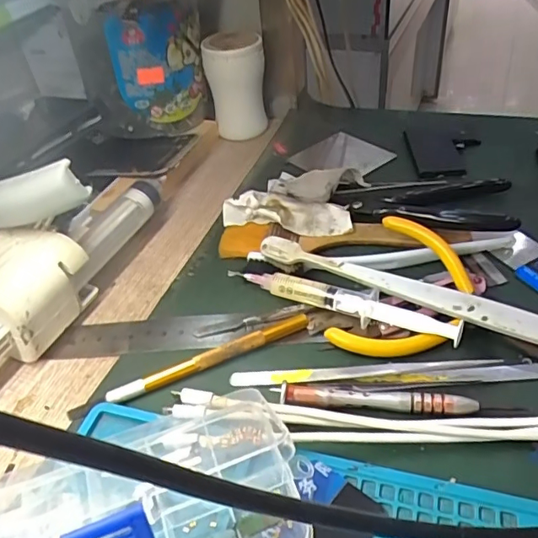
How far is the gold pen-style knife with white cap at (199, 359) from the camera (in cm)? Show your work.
Edge pixels: (106, 400), (308, 318)
Real size ≈ 11.9 cm
Apparent size = √((308 - 106)² + (400 - 318)²) = 218 px
Focal length ≈ 510 px
Distance from the camera = focal length × real size / apparent size = 510 × 11.9 / 218 = 27.8 cm
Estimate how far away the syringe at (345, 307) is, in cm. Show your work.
Edge pixels: (231, 271), (459, 341)
Real size ≈ 13.9 cm
Apparent size = √((459 - 231)² + (341 - 271)²) = 239 px
Distance from the camera = focal length × real size / apparent size = 510 × 13.9 / 239 = 29.7 cm
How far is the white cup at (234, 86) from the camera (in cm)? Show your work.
Edge pixels: (230, 31), (242, 140)
Real size ≈ 10.1 cm
Apparent size = √((242 - 230)² + (140 - 31)²) = 110 px
Distance from the camera = focal length × real size / apparent size = 510 × 10.1 / 110 = 46.8 cm
